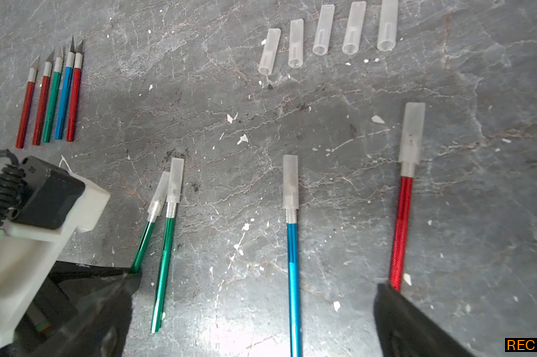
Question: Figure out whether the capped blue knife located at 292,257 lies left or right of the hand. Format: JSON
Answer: {"value": "right"}

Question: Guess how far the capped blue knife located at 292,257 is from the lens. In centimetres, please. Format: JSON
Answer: {"value_cm": 18.5}

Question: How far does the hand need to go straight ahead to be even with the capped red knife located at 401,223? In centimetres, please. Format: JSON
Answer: {"value_cm": 6.6}

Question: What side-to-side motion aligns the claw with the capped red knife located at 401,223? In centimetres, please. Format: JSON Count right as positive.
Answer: {"right_cm": 9.8}

